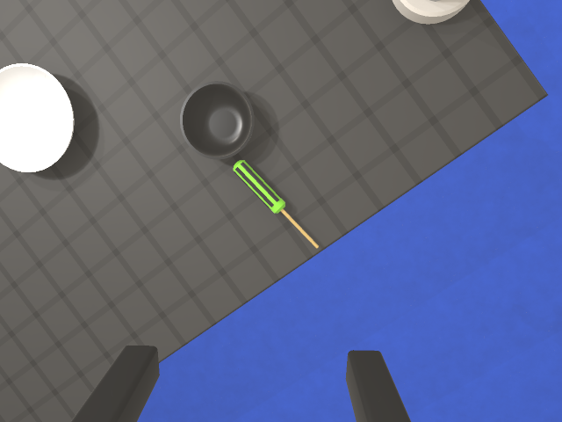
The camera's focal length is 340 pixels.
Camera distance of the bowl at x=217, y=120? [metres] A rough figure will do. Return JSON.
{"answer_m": 0.40}
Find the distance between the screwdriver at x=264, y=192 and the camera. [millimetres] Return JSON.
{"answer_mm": 388}
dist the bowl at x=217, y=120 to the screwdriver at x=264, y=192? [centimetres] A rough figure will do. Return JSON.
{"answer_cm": 10}
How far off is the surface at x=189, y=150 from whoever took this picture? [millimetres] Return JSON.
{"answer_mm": 414}
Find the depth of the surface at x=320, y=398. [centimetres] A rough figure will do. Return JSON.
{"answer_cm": 143}
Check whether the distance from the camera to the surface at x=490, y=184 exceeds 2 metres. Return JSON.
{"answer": false}
